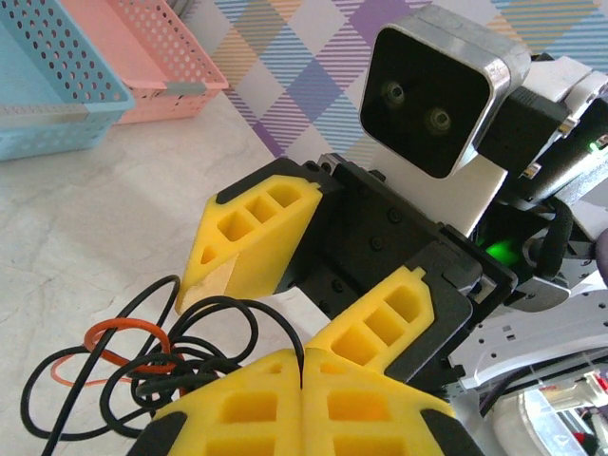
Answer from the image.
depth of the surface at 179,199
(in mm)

Approx. 482 mm

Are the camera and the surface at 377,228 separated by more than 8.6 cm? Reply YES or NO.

YES

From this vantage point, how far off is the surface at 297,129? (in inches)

Approx. 30.4 in

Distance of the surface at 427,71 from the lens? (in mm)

Approx. 111 mm

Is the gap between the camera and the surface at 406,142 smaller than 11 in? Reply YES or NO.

YES

